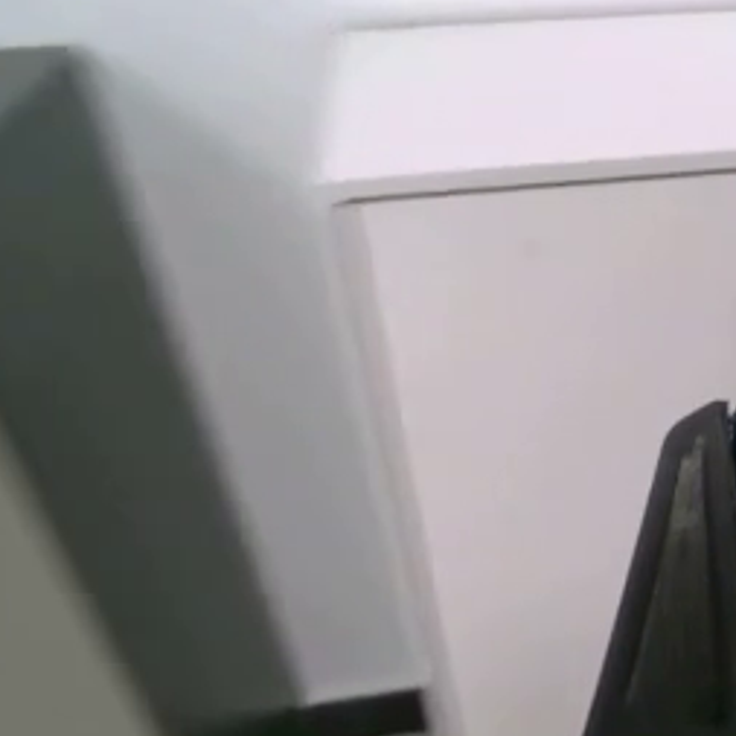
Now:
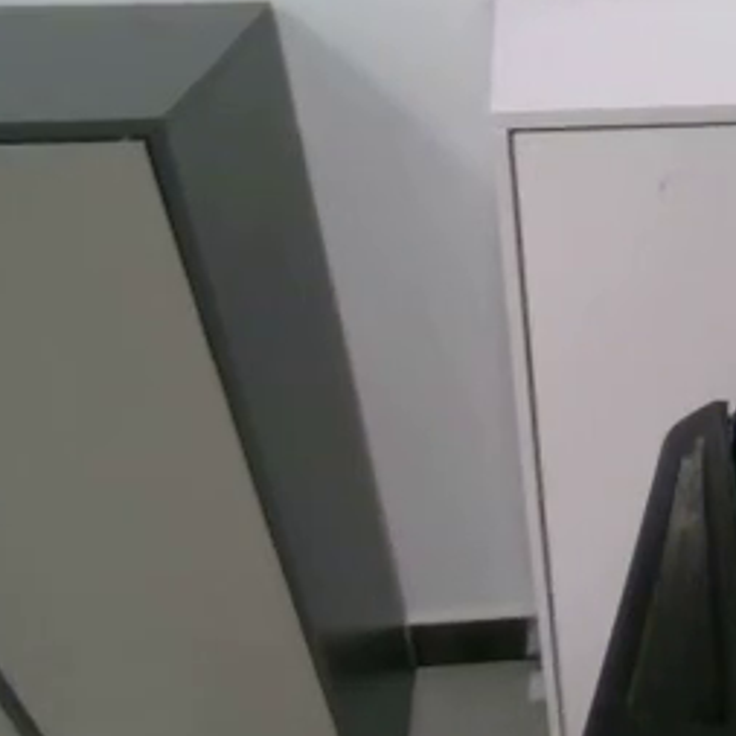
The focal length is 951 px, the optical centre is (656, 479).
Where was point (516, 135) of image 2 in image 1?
[361, 205]
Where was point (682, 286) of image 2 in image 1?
[559, 358]
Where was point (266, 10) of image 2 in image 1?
[64, 57]
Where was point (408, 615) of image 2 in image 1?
[304, 692]
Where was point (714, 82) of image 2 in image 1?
[579, 131]
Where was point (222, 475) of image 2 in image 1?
[47, 595]
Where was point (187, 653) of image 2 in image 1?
out of view
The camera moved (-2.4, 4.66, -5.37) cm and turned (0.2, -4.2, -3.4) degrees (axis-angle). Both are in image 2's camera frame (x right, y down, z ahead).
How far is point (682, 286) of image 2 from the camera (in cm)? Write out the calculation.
Match in image 1: (559, 358)
Lens distortion: small
Corrected for the turn = (559, 358) rotated by (-0.2, 4.2, 3.4) degrees = (636, 358)
Parallax in y = 358 - 286 = 72 px
Pixels from centre = 358 - 479 = -121 px
Depth = (focal length * move down - pixels from centre * move ahead) / parallax = (951 * 4.66 - (-121) * (-5.37)) / 72 = (4431.66 - 649.77) / 72 = 3781.89 / 72 = 52.5 cm
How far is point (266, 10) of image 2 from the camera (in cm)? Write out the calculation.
Match in image 1: (64, 57)
Lens distortion: too large to triangulate
Depth ≈ 60.6 cm
